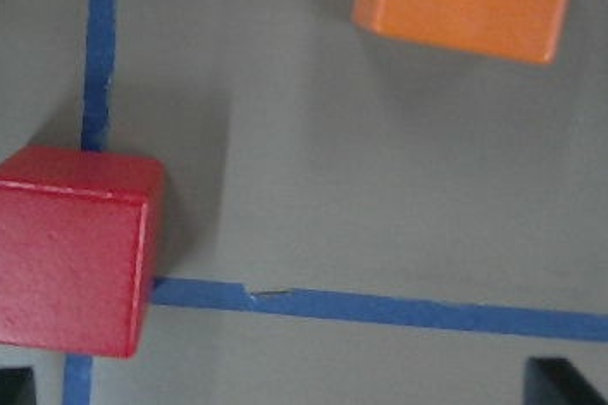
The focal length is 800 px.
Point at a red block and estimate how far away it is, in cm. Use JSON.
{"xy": [68, 219], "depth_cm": 21.9}
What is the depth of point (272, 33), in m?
0.259
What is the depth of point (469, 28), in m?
0.208
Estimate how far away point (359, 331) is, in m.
0.271
